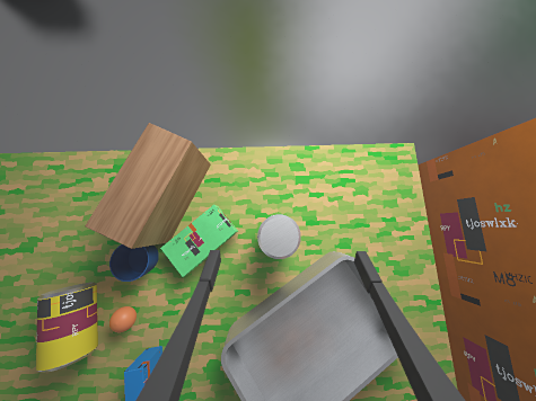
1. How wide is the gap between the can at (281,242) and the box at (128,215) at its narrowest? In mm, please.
152mm
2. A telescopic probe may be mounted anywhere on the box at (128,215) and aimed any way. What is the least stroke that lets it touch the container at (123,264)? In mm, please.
13mm
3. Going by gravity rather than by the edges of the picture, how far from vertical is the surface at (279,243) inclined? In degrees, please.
90 degrees
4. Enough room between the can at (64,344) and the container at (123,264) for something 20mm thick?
Yes
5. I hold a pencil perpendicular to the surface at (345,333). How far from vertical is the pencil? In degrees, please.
0 degrees
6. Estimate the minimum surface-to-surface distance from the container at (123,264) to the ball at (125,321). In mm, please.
51mm
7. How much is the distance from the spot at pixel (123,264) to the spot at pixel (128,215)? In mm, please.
157mm
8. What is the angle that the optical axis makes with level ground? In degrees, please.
83 degrees
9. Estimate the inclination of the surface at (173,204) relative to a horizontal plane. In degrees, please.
90 degrees
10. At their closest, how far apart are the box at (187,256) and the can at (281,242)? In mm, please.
42mm
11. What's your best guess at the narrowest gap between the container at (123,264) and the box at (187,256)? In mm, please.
19mm
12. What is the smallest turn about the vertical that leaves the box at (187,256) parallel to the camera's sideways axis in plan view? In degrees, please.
41 degrees
